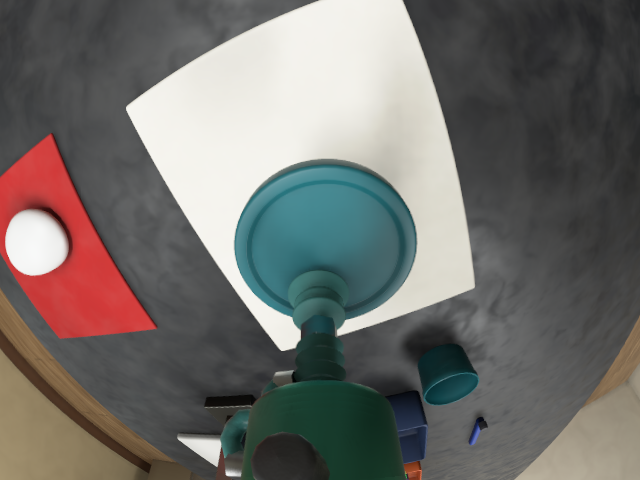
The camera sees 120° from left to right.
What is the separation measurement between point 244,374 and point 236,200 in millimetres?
217

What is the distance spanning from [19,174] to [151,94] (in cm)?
18.1

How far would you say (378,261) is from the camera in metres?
0.118

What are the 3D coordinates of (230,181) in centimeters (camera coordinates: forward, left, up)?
(20.4, 6.2, 4.1)

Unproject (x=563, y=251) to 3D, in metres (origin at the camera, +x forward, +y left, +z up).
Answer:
(0.248, -0.253, -0.012)

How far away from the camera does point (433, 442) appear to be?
1.502ft

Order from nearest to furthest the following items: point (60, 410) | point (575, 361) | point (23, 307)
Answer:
point (23, 307) < point (575, 361) < point (60, 410)

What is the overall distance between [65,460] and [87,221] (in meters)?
3.283

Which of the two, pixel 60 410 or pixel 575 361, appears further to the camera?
pixel 60 410

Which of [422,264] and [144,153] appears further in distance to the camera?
[422,264]

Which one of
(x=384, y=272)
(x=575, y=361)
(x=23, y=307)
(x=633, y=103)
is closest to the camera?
(x=384, y=272)

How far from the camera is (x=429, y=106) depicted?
7.06 inches

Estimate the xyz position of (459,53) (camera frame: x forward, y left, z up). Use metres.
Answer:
(0.166, -0.094, 0.126)

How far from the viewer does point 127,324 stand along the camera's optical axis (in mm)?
281

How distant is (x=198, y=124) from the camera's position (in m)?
0.183

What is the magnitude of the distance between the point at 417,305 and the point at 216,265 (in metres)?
0.180

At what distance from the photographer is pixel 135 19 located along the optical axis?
146 millimetres

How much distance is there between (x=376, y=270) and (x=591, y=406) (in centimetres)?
435.9

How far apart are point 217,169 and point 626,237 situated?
17.80 inches

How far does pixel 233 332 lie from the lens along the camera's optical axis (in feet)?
0.944

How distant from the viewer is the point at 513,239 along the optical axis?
9.44 inches

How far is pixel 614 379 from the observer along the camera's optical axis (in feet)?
6.818

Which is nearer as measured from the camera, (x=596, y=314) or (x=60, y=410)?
(x=596, y=314)
